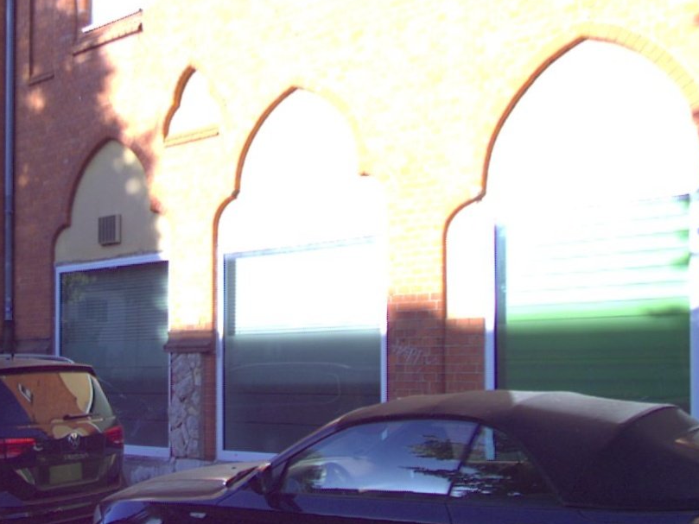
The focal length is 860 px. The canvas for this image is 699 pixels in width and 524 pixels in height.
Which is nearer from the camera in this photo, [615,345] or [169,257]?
[169,257]

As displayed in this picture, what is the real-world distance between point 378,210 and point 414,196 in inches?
15.6

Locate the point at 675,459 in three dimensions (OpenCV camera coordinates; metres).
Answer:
(1.22, 0.74, 3.55)

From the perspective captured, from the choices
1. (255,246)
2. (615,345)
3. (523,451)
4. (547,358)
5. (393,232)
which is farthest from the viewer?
(615,345)

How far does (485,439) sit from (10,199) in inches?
350

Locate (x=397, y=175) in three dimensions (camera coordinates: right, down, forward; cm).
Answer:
(41, -76, 830)

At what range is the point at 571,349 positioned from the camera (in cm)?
745

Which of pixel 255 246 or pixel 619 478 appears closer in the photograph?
pixel 619 478

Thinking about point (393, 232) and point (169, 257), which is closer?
point (393, 232)

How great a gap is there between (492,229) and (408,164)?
973mm

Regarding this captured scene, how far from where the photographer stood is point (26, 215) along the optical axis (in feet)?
36.1

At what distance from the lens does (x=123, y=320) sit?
167 ft

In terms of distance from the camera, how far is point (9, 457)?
5.85m

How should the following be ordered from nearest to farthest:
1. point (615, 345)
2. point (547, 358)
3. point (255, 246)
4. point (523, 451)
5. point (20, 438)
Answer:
point (523, 451), point (20, 438), point (547, 358), point (255, 246), point (615, 345)

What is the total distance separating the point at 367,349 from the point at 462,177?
2466 cm

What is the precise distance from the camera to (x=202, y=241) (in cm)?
939

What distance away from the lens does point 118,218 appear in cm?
1013

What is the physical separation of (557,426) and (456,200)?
14.4ft

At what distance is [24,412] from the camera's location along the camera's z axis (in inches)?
241

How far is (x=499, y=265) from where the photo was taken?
26.1 ft

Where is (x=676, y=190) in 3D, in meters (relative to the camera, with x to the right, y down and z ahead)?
(2.38, -0.49, 7.21)

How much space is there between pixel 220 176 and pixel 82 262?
2362mm

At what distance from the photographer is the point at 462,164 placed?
807 centimetres
